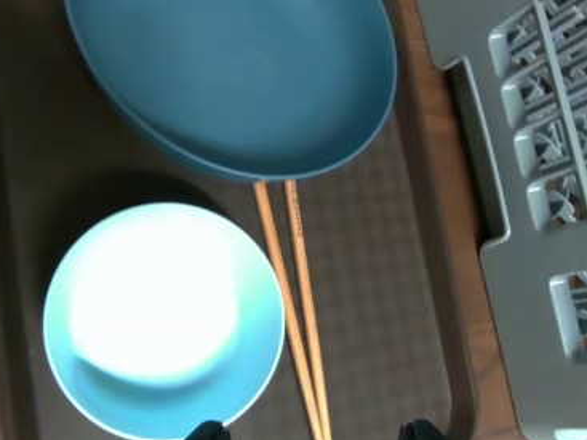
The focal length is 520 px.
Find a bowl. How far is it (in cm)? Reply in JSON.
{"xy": [163, 303], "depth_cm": 30.1}
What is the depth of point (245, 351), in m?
0.302
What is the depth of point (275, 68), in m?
0.359
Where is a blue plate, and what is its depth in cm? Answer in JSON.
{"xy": [240, 61], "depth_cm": 34.8}
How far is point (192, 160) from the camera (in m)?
0.269
